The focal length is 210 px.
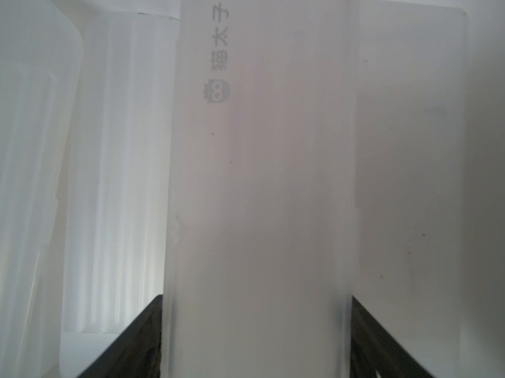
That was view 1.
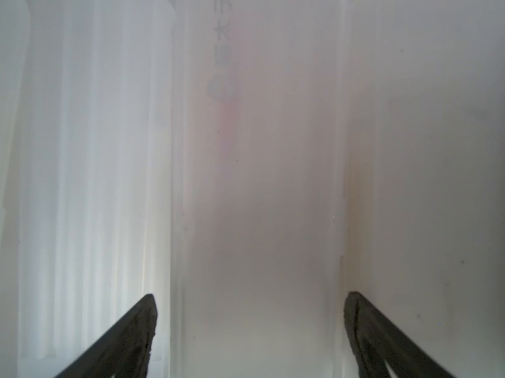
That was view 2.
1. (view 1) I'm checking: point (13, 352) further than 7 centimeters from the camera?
yes
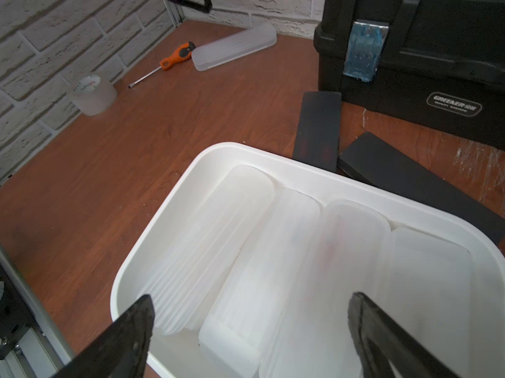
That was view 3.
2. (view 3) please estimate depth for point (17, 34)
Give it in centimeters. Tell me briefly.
About 47 centimeters.
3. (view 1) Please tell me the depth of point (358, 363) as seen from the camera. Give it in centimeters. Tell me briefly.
Around 8 centimeters.
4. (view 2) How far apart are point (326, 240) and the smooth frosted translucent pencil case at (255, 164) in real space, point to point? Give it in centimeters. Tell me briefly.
My estimate is 5 centimeters.
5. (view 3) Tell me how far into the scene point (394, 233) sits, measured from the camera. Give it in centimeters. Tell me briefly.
Somewhere near 24 centimeters.
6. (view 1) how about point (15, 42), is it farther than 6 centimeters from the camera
yes
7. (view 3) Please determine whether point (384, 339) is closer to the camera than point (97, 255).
yes
